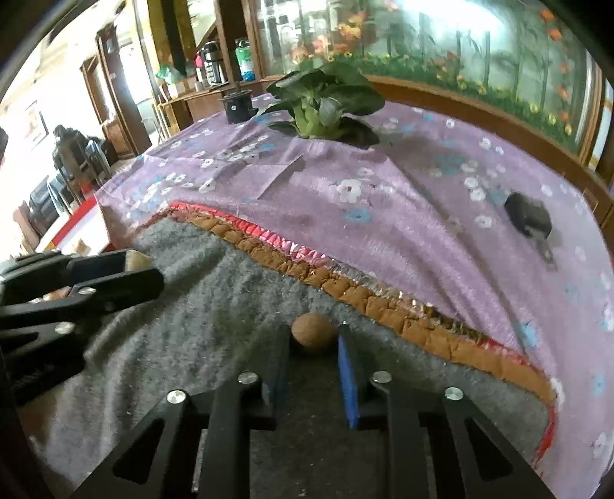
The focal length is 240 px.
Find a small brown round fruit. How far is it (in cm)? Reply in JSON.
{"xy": [312, 329], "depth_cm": 10.8}
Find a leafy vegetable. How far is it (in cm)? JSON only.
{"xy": [316, 98], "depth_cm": 22.7}
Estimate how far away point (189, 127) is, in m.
0.413
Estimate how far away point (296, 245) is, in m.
0.160
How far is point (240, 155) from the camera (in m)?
0.282
